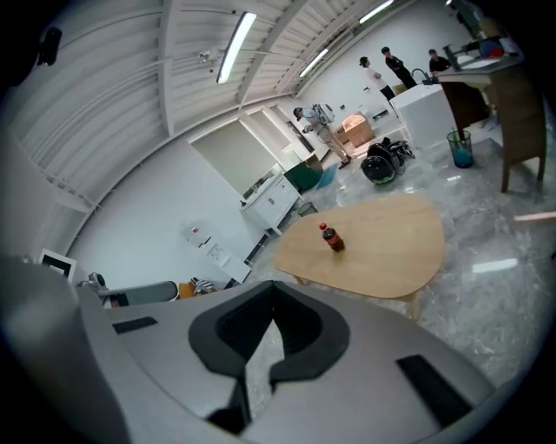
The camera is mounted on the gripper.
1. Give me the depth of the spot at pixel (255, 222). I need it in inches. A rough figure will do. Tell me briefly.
Seen from the camera, the spot at pixel (255, 222) lies at a depth of 100 in.
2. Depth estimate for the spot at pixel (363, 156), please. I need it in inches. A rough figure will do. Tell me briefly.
The spot at pixel (363, 156) sits 83 in from the camera.
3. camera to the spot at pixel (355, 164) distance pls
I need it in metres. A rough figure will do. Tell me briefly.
The camera sees the spot at pixel (355, 164) at a depth of 2.13 m.
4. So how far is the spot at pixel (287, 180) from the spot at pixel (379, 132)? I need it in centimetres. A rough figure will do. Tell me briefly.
Going straight from the spot at pixel (287, 180) to the spot at pixel (379, 132) covers 263 cm.
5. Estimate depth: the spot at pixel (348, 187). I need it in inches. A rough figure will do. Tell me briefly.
Looking through the camera, the spot at pixel (348, 187) is about 70 in away.
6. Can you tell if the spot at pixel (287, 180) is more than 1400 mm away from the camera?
yes
